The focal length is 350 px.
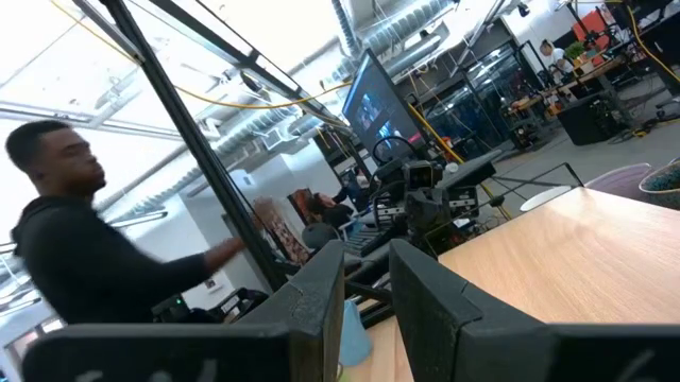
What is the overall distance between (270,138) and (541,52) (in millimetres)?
4115

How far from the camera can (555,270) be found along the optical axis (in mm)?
289

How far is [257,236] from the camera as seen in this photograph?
2.569ft

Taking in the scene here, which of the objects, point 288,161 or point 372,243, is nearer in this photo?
point 372,243

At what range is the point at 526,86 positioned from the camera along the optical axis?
5226 millimetres

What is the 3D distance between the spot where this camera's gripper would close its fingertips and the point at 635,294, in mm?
216

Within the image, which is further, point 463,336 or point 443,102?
point 443,102

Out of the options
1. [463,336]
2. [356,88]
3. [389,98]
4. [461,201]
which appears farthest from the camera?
[356,88]

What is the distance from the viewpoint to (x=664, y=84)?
3.743 m

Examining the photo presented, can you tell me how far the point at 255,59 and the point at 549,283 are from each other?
8.555 ft

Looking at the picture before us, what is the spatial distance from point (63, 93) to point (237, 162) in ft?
9.276

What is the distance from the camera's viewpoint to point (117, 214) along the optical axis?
4860 mm

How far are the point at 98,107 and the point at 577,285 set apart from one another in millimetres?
3648

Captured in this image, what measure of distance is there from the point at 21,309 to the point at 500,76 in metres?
7.211

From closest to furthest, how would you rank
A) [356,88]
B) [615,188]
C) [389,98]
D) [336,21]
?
[615,188] < [389,98] < [356,88] < [336,21]

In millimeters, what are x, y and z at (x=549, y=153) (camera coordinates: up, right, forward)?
(587, 3124, 4997)

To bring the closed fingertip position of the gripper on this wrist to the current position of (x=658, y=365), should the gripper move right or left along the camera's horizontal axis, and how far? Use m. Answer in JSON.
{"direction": "right", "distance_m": 0.023}

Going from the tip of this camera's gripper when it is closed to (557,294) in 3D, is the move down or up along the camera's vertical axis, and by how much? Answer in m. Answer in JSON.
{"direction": "down", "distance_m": 0.058}

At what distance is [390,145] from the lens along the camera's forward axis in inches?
53.68

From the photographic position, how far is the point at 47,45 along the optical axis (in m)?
2.368

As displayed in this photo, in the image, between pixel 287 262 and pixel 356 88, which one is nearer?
pixel 287 262

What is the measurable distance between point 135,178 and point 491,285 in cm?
519.2

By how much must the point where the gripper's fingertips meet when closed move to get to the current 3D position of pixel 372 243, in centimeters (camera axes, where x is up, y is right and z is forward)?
(-15.3, 11.0, 106.3)

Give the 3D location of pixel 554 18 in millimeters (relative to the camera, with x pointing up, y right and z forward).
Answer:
(2416, 3000, 4689)

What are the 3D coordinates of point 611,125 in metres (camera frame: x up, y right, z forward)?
(0.785, 3.185, 3.938)

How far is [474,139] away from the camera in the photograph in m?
5.434

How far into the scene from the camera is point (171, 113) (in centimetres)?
80.0
